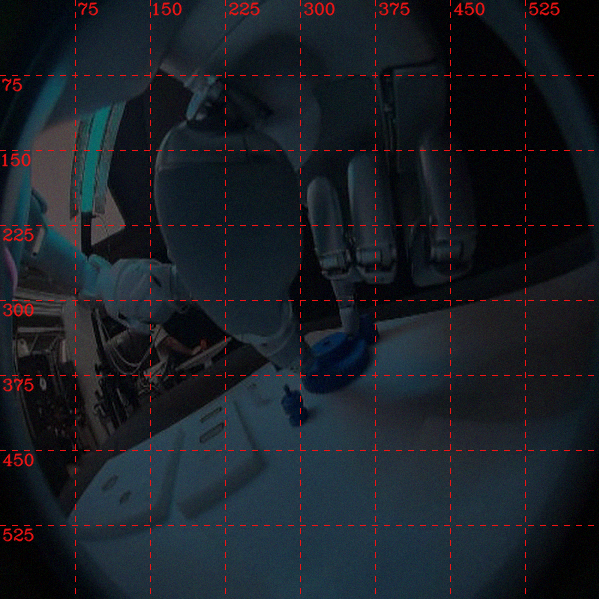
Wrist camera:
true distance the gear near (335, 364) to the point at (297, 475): 69 millimeters
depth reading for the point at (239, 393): 187 millimeters
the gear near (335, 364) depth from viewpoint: 120 millimeters
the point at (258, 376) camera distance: 216 millimeters
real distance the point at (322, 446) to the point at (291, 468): 18 millimeters
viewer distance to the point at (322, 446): 73 millimeters
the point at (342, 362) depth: 120 millimeters
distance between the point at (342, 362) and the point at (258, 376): 140 millimeters
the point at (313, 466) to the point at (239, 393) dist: 153 millimeters
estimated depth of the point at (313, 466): 64 millimeters
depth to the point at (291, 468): 67 millimeters
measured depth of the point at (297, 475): 62 millimeters
